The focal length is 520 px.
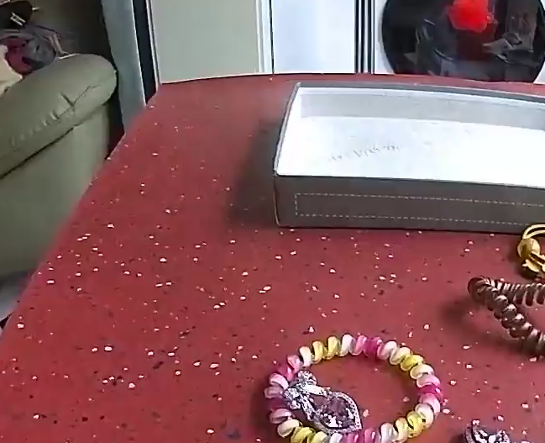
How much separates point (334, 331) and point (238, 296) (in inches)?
2.25

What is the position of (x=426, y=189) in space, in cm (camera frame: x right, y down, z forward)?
(8.8, -2.0, 29.0)

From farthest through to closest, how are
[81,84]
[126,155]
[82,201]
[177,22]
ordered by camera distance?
[177,22]
[81,84]
[126,155]
[82,201]

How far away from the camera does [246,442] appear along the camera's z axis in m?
0.188

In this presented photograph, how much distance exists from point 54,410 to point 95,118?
3.205 ft

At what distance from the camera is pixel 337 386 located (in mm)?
209

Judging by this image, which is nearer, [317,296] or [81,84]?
[317,296]

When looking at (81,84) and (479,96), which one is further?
(81,84)

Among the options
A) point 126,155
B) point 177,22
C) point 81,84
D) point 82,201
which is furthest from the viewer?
point 177,22

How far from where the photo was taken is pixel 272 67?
149.4 centimetres

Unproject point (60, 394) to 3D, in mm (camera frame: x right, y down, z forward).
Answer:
(-100, 76, 217)

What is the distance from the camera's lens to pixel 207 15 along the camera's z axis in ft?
3.719

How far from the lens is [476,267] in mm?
276

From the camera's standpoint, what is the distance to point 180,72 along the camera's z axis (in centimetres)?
121.3

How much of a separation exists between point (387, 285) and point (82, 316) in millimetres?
165

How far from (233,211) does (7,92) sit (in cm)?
88.4

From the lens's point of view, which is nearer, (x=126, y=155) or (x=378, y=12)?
(x=126, y=155)

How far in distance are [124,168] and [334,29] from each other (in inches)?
45.64

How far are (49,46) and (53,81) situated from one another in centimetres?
22.3

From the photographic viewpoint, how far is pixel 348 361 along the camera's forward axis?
220 millimetres

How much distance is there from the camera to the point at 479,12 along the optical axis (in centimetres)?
130.1

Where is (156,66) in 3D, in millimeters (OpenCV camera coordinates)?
(-282, -384, 1212)

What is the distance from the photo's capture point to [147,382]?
8.70 inches
